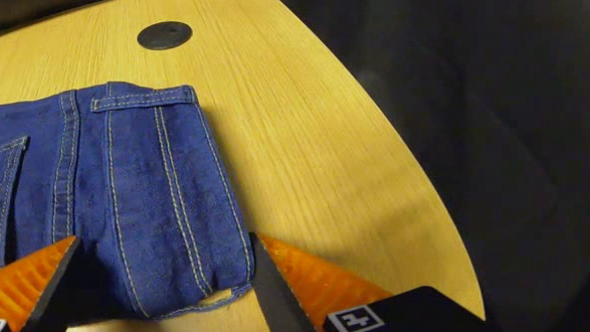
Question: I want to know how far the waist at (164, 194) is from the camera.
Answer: about 5.8 inches

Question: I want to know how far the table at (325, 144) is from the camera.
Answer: about 8.7 inches

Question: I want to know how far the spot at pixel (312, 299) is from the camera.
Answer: about 4.2 inches

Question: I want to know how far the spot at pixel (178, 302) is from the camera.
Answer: about 5.1 inches

